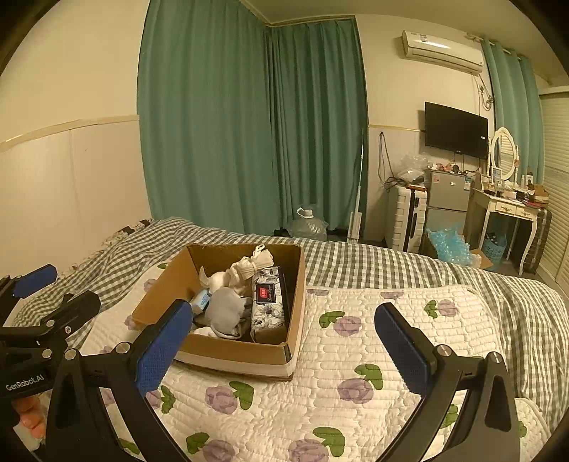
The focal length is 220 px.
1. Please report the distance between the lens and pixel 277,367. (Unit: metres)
0.228 m
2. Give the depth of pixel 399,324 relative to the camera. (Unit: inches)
3.1 in
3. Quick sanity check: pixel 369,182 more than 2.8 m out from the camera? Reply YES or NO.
NO
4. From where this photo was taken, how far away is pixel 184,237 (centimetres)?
66.8 cm
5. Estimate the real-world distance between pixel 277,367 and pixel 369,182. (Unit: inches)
80.8 in
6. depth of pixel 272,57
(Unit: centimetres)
166.5 cm
